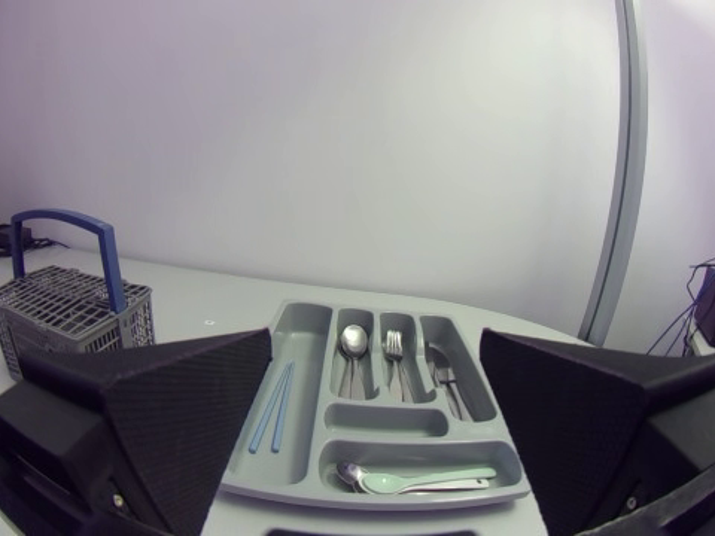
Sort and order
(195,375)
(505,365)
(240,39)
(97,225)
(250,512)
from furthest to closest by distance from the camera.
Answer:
(240,39), (97,225), (250,512), (505,365), (195,375)

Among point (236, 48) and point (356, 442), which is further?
point (236, 48)

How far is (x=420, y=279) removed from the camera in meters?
0.828

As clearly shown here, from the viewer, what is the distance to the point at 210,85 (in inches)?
27.21

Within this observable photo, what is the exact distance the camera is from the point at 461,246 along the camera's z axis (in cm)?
80.4

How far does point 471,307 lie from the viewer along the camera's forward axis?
767mm

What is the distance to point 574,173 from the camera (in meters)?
0.746

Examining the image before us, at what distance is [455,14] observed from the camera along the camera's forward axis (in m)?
0.636

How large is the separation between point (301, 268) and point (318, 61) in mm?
501

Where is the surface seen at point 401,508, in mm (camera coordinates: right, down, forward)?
(32, 198, 225)

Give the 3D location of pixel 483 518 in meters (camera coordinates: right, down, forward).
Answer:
(0.109, 0.231, 0.230)

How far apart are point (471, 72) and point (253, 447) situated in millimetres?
844

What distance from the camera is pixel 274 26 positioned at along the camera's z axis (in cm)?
65.0

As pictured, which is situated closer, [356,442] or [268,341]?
[268,341]

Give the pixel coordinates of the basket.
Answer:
(66, 304)

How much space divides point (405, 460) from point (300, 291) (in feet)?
1.710

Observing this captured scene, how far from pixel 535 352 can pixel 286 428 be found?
32.7 cm

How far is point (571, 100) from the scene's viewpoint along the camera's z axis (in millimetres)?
690

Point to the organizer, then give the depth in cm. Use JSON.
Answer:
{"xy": [307, 311], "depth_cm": 54.9}
